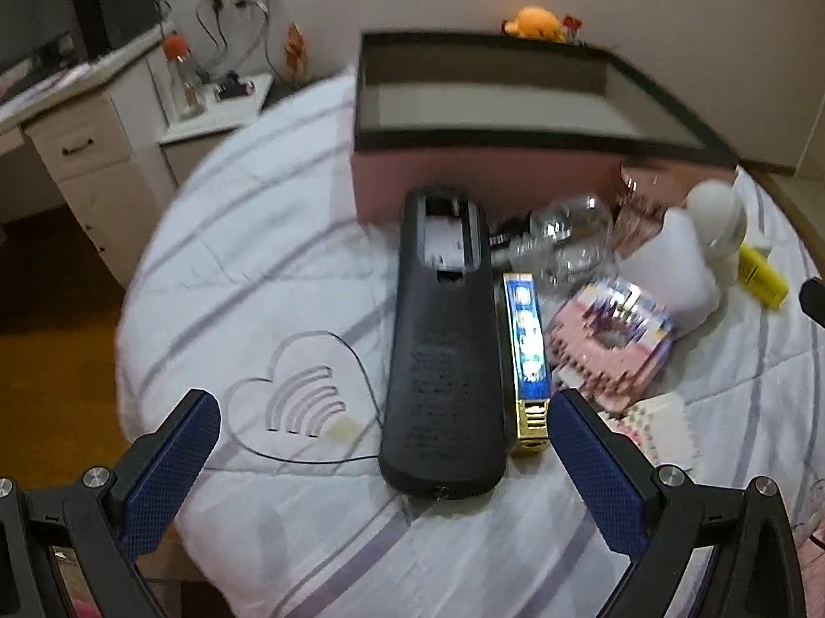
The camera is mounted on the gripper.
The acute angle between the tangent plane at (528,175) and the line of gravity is 3°.
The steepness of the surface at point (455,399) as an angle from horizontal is 5°.
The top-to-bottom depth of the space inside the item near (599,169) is 5.3 centimetres.
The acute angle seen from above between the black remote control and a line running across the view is 89°.
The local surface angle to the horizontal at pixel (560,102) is 1°.
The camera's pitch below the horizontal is 53°.
